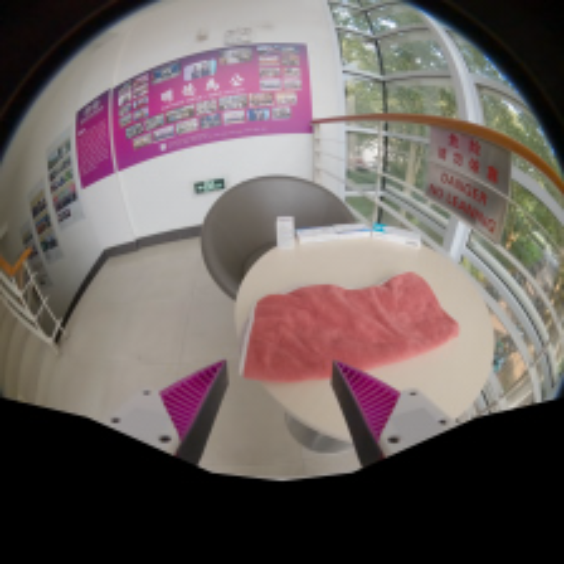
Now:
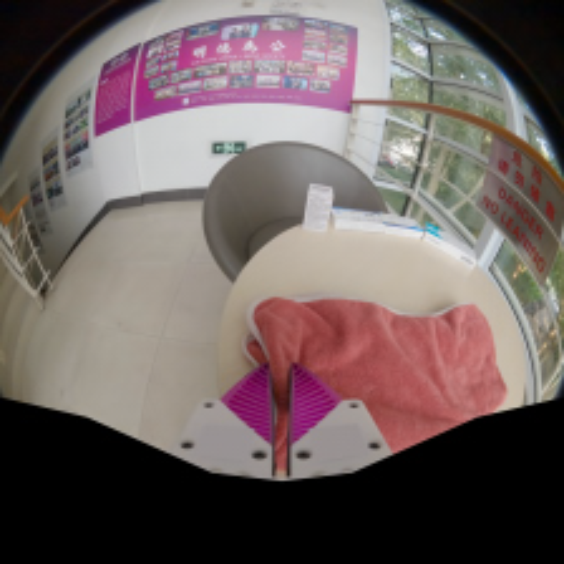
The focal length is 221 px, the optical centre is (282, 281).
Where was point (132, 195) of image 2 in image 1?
[127, 241]
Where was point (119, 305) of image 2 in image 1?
[135, 342]
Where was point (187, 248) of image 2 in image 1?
[188, 283]
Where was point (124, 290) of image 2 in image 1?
[138, 328]
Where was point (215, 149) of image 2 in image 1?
[197, 189]
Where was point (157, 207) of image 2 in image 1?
[152, 250]
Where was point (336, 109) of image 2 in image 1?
[299, 132]
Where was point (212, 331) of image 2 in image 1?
[224, 349]
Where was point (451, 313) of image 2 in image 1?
[390, 281]
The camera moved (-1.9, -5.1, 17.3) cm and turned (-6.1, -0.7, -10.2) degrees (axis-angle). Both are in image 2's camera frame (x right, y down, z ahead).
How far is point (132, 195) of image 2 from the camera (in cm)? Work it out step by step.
Match in image 1: (127, 241)
Lens distortion: too large to triangulate
Depth ≈ 202.8 cm
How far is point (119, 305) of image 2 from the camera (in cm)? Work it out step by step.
Match in image 1: (135, 342)
Lens distortion: too large to triangulate
Depth ≈ 109.8 cm
